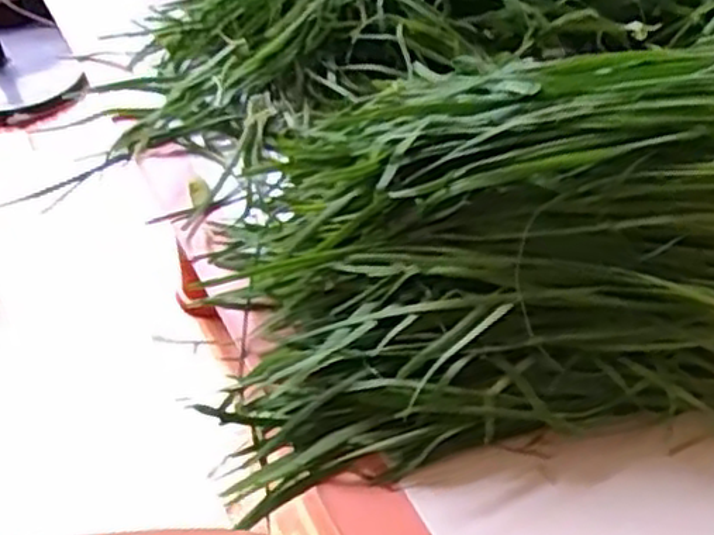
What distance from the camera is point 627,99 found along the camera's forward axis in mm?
446

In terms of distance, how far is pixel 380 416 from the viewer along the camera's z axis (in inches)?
17.43

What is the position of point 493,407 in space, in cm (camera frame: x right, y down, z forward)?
(6.6, 6.8, 42.6)

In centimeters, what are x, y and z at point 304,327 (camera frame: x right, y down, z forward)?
(-2.8, 3.3, 49.3)

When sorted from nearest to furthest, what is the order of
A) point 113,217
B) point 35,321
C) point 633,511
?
point 633,511 → point 113,217 → point 35,321

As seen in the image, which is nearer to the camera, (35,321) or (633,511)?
(633,511)

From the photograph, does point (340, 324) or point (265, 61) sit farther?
point (265, 61)

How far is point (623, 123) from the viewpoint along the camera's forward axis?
1.436 ft

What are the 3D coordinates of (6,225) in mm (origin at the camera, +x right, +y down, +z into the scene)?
(-673, -80, 1816)

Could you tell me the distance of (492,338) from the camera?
1.437 feet

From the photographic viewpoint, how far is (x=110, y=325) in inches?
74.86

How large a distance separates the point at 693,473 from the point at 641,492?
0.095 feet

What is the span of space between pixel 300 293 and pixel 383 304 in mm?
59

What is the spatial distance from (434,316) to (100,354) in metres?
1.62

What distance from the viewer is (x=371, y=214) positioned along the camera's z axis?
48.5 cm

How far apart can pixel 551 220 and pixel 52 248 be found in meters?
1.56

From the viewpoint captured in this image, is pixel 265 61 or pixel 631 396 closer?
pixel 631 396

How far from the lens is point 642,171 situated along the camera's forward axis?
42.3 cm

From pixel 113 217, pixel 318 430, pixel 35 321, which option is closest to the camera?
pixel 318 430

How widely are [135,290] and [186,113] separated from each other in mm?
1151

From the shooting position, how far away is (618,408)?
434mm

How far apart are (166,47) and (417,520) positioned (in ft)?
1.58

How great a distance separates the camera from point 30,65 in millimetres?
2330
